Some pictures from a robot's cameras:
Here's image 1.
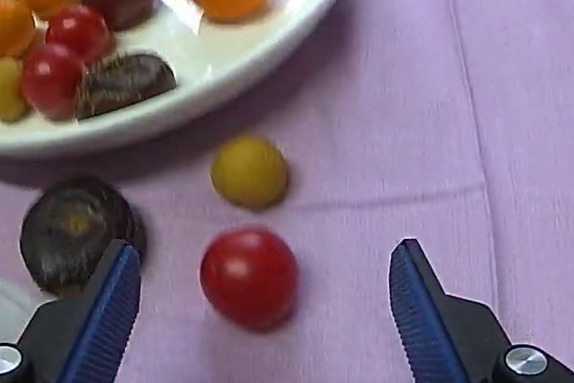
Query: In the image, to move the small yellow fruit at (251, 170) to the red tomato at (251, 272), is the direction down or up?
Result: Down.
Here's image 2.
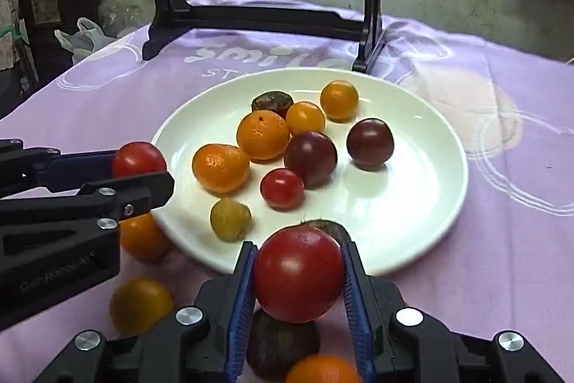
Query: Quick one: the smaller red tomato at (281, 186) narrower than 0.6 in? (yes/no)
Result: No.
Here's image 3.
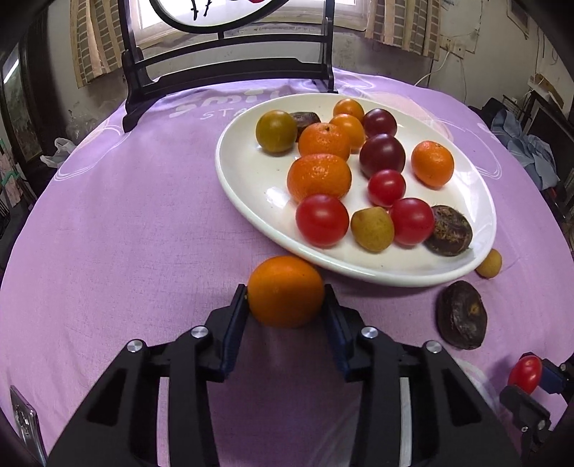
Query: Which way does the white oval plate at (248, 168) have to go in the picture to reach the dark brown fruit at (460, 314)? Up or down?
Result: Down.
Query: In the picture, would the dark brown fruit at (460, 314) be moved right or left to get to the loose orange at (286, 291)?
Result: Left.
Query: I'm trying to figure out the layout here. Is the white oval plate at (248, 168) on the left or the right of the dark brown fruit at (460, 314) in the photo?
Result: Left.
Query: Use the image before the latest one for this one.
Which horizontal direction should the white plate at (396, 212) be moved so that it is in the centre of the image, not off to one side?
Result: Left.
